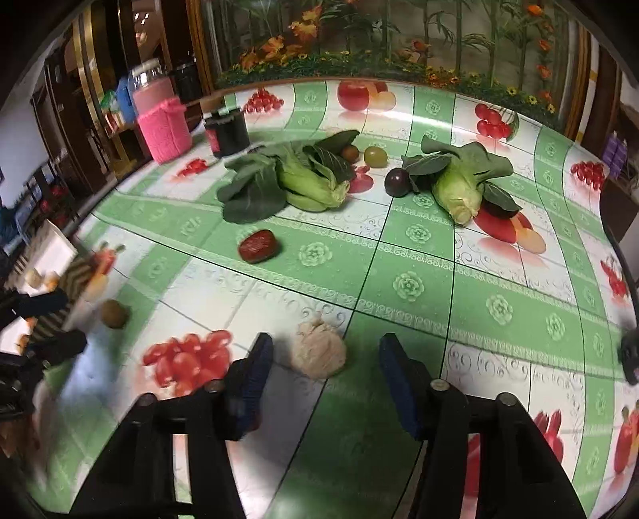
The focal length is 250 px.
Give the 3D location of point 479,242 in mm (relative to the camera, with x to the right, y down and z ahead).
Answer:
(125, -27, 172)

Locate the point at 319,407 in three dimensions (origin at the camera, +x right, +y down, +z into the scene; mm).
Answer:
(-3, 66, 110)

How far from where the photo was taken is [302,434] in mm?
102

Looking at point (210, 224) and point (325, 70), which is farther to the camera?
point (325, 70)

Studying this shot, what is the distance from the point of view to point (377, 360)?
12.3cm

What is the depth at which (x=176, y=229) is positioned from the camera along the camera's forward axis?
0.661 ft

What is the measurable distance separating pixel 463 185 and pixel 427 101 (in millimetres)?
196

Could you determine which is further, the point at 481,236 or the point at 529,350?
the point at 481,236

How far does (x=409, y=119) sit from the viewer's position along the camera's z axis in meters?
0.284

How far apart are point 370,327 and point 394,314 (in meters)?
0.017

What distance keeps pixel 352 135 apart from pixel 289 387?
9.15 inches

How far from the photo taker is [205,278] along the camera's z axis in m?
0.163

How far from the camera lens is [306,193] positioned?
0.604 ft

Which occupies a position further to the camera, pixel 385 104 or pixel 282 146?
pixel 385 104

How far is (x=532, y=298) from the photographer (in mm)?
137

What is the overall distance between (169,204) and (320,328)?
0.767ft

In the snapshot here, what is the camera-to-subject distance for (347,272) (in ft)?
0.523

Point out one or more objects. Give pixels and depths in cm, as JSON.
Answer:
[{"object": "fruit-print worktop", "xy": [407, 288], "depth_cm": 15.0}]
